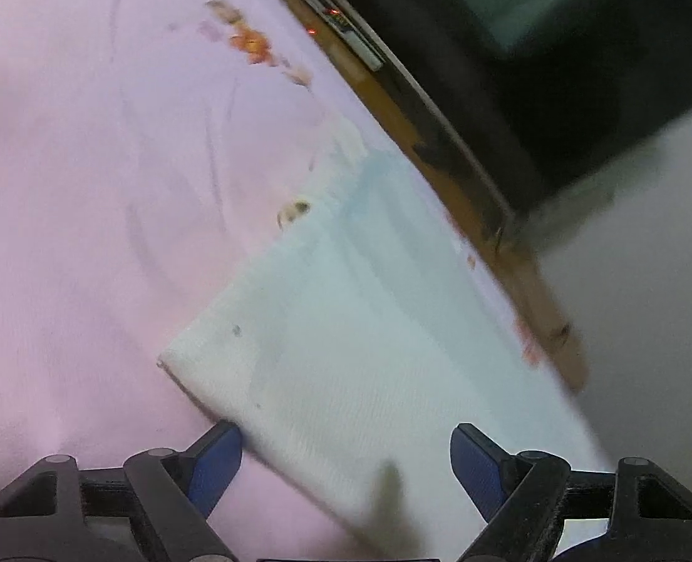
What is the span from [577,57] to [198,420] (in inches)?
34.14

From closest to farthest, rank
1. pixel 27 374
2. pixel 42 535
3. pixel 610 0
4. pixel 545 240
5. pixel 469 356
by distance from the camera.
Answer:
pixel 42 535, pixel 27 374, pixel 469 356, pixel 610 0, pixel 545 240

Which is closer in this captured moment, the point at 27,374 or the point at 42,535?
the point at 42,535

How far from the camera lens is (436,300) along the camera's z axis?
0.311m

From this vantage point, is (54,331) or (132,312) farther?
(132,312)

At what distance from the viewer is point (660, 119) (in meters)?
0.692

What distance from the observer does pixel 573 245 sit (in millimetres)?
1094

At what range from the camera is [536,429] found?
0.355m

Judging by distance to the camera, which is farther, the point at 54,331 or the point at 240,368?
the point at 240,368

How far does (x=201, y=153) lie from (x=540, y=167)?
0.779 m

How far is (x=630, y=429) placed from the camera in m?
1.231

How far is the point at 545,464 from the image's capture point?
0.093 meters

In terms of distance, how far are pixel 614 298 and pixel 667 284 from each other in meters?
0.162

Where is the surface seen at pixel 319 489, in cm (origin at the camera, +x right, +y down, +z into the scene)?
(-0.9, 7.2, 15.1)

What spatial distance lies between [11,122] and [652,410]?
5.145ft

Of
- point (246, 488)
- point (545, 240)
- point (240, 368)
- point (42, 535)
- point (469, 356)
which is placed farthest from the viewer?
point (545, 240)

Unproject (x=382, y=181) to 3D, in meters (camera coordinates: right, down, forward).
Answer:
(0.027, -0.074, 0.339)

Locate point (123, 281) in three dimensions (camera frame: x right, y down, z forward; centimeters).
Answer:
(-6.9, -0.1, 13.3)

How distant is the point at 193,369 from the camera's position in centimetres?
13.8

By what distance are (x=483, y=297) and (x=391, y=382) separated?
21.0 cm

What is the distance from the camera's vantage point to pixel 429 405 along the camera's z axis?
9.35 inches

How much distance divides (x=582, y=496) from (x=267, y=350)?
117 millimetres

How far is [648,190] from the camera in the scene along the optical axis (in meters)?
0.968
